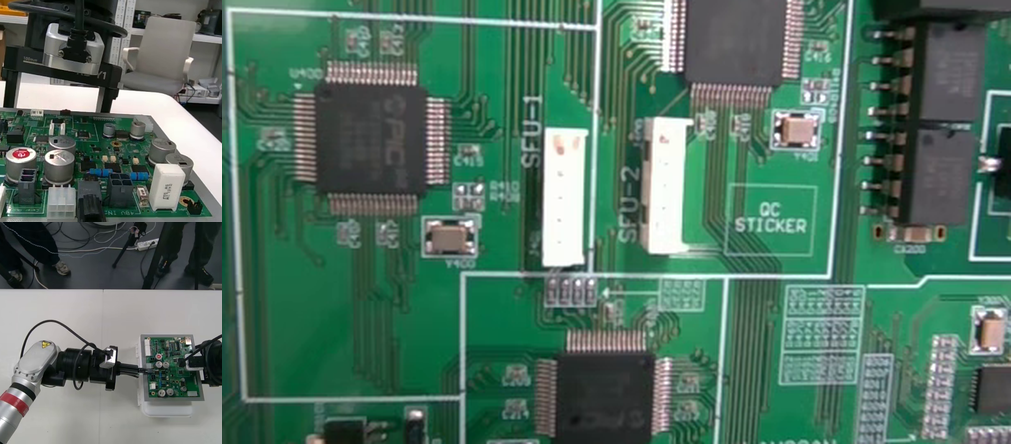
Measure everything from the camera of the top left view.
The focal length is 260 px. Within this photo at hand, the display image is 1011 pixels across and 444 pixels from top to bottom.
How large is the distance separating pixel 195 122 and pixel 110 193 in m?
0.600

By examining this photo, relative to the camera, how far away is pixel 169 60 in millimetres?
2047

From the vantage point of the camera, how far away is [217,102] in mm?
2762

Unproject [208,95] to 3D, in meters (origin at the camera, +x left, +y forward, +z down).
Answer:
(-1.053, 2.801, -0.163)

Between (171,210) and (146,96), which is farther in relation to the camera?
(146,96)

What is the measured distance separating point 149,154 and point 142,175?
25 millimetres

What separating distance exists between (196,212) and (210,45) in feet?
10.257

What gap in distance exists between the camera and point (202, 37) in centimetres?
260.7

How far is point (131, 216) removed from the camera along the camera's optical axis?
13.1 cm

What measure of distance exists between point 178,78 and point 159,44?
315 millimetres

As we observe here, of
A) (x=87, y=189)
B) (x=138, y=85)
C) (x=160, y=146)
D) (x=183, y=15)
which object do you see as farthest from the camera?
(x=183, y=15)

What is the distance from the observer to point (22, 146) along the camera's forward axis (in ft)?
0.607

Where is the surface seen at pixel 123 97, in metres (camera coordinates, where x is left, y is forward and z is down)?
(-0.038, 0.808, -0.042)

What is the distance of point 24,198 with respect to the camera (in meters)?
0.127

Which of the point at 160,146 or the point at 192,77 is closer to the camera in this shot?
the point at 160,146

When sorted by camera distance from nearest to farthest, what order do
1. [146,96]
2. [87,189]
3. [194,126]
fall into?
[87,189] → [194,126] → [146,96]

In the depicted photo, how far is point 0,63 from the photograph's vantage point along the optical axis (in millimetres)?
2330

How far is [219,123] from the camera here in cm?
259.2

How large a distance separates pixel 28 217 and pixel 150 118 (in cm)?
17.3

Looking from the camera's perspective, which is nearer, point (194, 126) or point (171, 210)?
point (171, 210)

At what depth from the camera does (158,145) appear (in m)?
0.180

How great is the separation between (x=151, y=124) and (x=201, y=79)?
116.04 inches

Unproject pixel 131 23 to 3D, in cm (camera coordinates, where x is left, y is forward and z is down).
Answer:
(-17.9, 235.6, -78.9)
